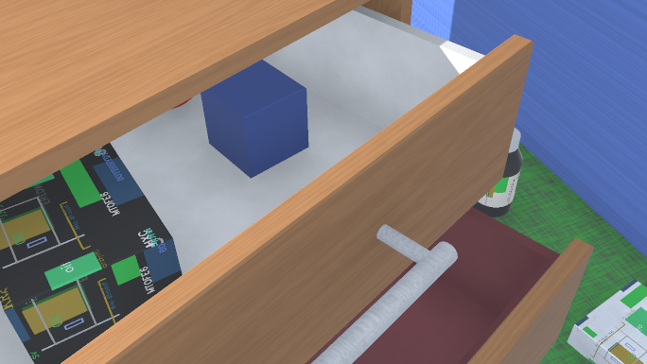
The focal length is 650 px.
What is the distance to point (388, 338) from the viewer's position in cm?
44.3

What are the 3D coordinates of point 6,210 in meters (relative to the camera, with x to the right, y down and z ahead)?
(-0.139, 0.012, 0.285)

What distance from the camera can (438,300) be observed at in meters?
0.47

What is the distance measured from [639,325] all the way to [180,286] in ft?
1.58

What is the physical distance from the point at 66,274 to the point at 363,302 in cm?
14.1

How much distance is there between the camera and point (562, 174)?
74.4 cm

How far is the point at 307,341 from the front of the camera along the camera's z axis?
0.30 metres

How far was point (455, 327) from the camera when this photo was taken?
44.9 centimetres

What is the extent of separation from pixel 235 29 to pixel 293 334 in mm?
151

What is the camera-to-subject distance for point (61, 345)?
0.27m

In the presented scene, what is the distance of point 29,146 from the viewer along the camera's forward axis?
0.26 metres

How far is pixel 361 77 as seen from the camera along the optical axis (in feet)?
1.41

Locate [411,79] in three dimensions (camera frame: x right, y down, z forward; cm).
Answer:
(5.4, -6.3, 39.8)

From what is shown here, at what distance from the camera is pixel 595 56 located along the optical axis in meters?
0.65

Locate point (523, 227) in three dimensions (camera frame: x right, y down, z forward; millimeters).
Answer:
(215, 49, 693)
